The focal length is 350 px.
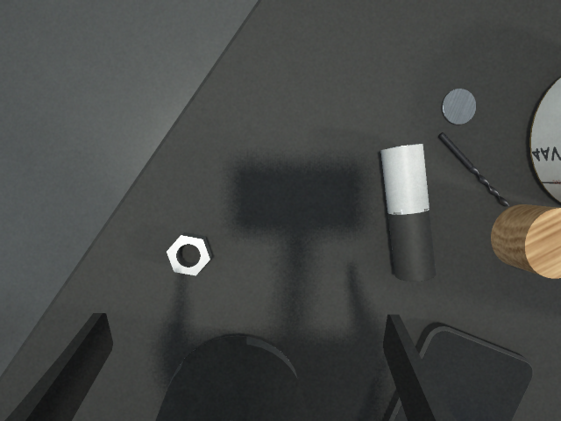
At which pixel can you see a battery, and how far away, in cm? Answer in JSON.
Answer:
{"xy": [408, 212], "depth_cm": 17.7}

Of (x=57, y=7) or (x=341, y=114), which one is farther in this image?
(x=57, y=7)

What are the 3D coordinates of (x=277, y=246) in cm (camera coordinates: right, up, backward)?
(-0.2, -2.0, -19.2)

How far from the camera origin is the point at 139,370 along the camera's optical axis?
19.2 centimetres

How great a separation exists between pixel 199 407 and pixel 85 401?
0.324 ft

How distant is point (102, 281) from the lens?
18.5 cm

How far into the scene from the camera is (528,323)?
0.211 m

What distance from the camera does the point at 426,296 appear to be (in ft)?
0.667

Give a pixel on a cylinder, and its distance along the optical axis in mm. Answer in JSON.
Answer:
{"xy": [529, 239], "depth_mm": 179}

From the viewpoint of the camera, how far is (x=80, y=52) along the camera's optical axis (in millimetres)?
964

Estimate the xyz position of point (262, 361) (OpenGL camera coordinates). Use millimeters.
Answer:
(-9, -73, -169)

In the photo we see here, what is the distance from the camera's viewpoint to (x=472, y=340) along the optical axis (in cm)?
20.0

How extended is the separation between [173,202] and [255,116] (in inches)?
2.48

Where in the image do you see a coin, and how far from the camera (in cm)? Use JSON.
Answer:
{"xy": [458, 106], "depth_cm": 19.3}

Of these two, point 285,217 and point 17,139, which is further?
point 17,139

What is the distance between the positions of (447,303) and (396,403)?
0.065 meters

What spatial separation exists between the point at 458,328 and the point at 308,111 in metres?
0.154

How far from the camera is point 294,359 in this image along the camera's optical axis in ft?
0.654

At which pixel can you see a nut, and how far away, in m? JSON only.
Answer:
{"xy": [184, 264], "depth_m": 0.182}

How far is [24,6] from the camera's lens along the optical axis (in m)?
0.941
